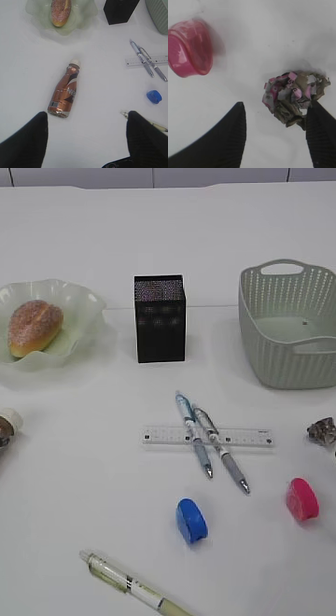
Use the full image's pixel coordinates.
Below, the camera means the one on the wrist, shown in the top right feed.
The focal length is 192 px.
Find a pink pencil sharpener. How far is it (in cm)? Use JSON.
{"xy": [187, 52], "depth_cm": 12.6}
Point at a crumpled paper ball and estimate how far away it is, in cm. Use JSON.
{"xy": [293, 93], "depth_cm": 15.1}
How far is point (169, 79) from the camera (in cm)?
17.2
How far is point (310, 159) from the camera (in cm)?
19.0
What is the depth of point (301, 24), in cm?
14.8
